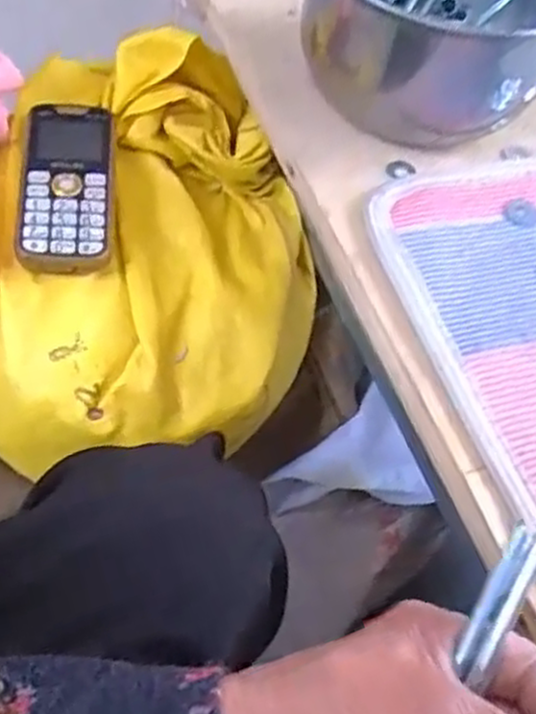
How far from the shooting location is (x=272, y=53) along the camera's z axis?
1.772 ft

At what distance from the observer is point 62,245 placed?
457mm

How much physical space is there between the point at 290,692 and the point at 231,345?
258mm

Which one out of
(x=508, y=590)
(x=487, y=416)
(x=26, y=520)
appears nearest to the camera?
(x=508, y=590)

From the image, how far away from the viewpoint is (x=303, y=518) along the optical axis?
615mm

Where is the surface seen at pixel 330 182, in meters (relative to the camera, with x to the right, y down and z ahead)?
(0.037, -0.104, 0.466)

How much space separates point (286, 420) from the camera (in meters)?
0.60

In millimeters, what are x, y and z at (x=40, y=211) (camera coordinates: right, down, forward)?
(-140, -89, 465)

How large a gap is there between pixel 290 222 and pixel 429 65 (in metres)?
0.14

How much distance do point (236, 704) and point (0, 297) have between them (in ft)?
0.98

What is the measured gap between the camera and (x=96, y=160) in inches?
19.13

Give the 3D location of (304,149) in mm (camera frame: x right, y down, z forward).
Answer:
(23, -131, 493)

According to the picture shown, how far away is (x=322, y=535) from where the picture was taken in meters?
0.61

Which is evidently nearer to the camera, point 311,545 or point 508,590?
point 508,590

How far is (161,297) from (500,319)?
203mm

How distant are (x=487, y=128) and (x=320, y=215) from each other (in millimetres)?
121

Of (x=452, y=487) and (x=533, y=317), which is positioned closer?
(x=452, y=487)

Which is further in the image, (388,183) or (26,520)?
(388,183)

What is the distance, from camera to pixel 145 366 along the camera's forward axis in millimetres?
456

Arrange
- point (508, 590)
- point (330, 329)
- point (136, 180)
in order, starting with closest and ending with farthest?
point (508, 590) → point (136, 180) → point (330, 329)

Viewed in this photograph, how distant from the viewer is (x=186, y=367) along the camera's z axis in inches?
18.62

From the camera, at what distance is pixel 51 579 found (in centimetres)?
32.6

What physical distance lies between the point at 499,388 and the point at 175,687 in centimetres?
21.4
